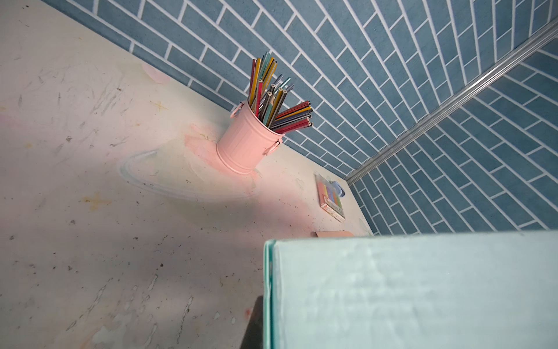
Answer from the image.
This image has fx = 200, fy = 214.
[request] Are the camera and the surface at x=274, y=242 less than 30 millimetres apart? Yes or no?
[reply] no
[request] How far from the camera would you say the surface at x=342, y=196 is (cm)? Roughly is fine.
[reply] 73 centimetres from the camera.
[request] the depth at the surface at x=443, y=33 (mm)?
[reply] Depth: 537 millimetres.
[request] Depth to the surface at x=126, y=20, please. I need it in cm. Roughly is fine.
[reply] Its depth is about 39 centimetres.
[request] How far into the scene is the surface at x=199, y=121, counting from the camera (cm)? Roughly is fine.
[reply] I'd estimate 42 centimetres.
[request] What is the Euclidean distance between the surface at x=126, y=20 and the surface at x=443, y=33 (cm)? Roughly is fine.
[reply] 78 centimetres or so.
